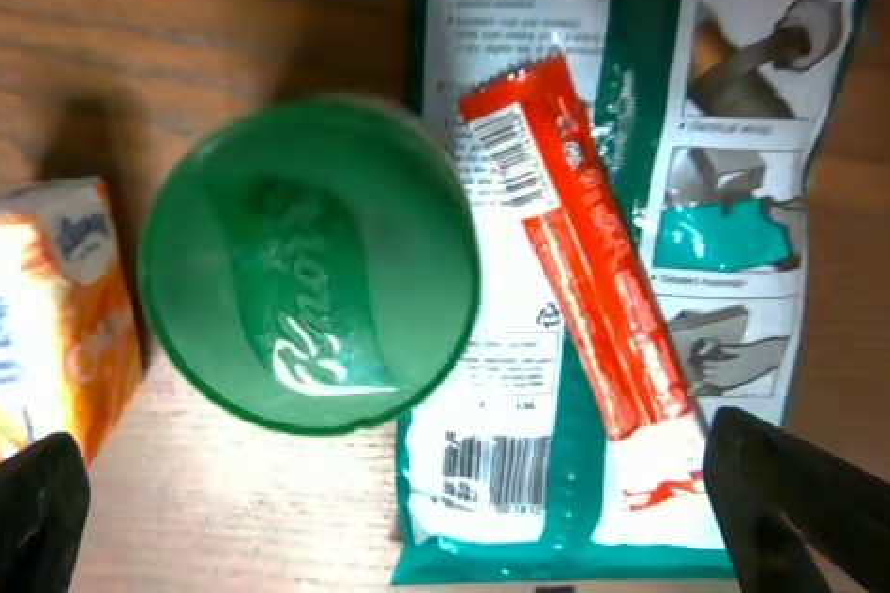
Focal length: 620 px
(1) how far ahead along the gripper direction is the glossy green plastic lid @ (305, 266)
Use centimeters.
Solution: Around 3.0 centimeters
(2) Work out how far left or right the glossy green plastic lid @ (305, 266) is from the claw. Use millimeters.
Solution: Left by 13 millimeters
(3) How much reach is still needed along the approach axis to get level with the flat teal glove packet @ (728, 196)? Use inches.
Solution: Around 4.0 inches
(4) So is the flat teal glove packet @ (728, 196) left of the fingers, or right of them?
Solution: Right
